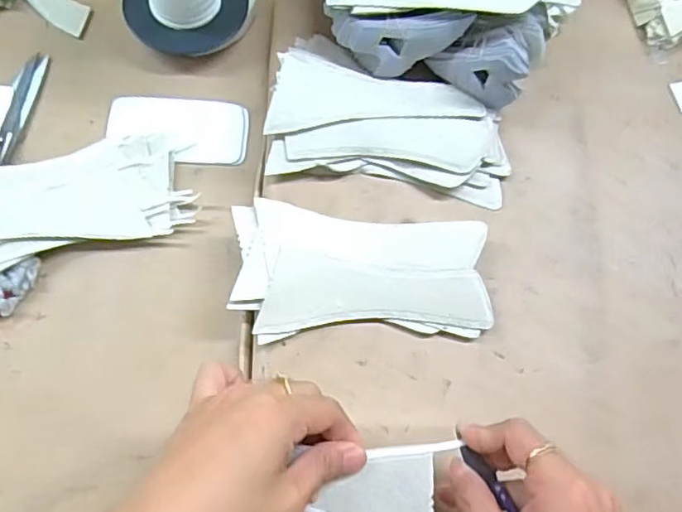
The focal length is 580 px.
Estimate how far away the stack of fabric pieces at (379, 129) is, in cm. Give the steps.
Edge pixels: (264, 127), (510, 164)
Physical span ~ 18.2 cm
Apparent span = sqrt((510 - 264)**2 + (164 - 127)**2) = 249 px
Depth = focal length * physical span / apparent span = 580 * 18.2 / 249 = 42.4 cm
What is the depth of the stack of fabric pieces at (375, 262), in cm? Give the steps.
Edge pixels: (227, 304), (491, 304)
Physical span ~ 18.2 cm
Apparent span = 491 - 227 = 264 px
Depth = focal length * physical span / apparent span = 580 * 18.2 / 264 = 40.0 cm
